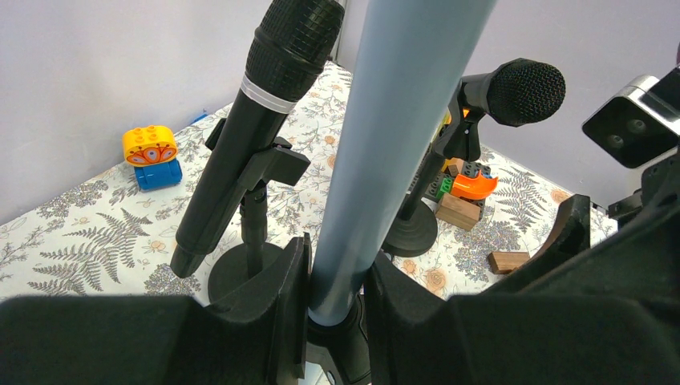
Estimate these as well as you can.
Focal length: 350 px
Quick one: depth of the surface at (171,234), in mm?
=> 444
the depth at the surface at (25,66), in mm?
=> 353
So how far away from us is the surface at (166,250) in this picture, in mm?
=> 429
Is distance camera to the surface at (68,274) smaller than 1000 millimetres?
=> Yes
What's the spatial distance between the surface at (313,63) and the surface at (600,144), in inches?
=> 8
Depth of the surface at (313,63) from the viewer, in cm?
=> 20
